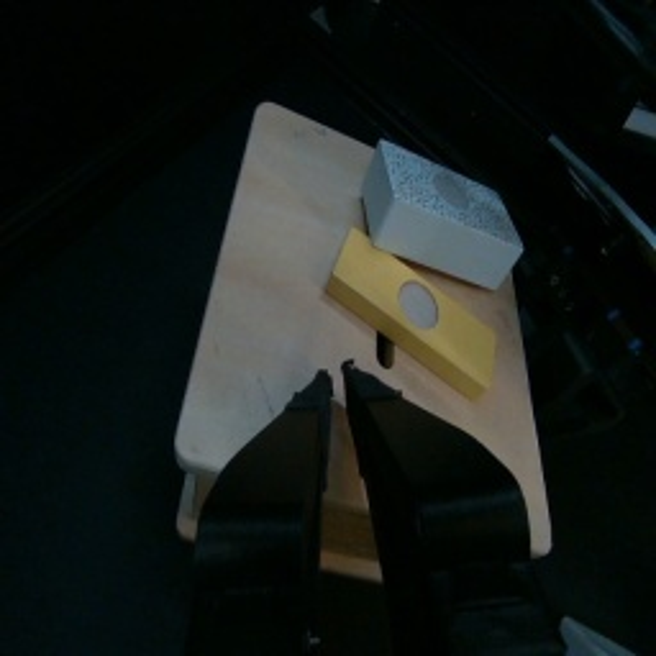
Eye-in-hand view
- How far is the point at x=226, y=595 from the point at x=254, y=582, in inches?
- About 0.2 in, straight-line.
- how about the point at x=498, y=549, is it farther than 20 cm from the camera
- No
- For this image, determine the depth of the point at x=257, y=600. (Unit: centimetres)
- Depth: 6.9 cm.
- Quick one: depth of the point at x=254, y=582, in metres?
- Looks like 0.069 m.
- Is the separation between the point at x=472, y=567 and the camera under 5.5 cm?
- No
